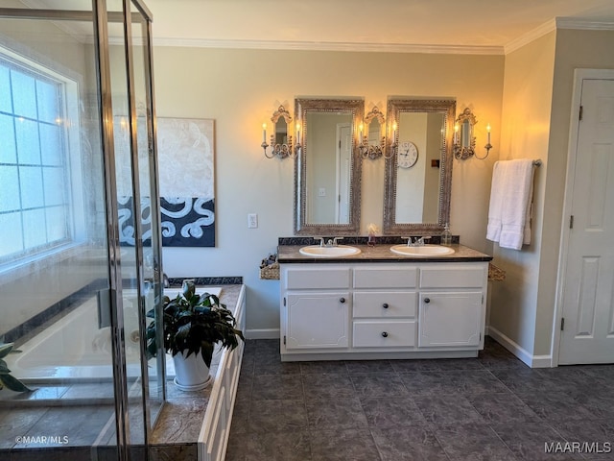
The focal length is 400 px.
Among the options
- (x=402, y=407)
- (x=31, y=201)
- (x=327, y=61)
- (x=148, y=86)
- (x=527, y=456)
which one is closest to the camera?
(x=31, y=201)

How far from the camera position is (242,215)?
3.35 meters

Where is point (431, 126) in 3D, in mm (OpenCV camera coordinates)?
(1044, -875, 3355)

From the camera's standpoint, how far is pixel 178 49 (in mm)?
3139

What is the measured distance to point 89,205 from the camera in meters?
1.25

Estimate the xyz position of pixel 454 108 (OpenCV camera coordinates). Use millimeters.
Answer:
(1231, -1023, 3338)

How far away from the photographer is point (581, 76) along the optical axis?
2744mm

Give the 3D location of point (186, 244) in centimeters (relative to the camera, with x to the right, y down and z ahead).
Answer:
(-101, 12, 333)

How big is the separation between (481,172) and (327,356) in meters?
2.02

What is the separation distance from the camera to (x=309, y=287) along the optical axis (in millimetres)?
2908

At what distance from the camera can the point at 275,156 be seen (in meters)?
3.29

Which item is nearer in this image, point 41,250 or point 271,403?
point 41,250

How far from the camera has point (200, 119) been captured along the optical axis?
3.21 m

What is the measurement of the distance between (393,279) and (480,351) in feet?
3.34

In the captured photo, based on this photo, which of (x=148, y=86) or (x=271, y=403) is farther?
(x=271, y=403)

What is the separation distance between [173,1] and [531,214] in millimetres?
2847

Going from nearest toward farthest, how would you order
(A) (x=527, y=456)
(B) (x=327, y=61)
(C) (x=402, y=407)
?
(A) (x=527, y=456), (C) (x=402, y=407), (B) (x=327, y=61)

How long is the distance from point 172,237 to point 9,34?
88.7 inches

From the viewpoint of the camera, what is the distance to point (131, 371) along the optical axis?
1.39m

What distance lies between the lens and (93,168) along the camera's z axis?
1.22m

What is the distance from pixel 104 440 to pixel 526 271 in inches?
116

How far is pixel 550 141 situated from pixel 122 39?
8.97ft
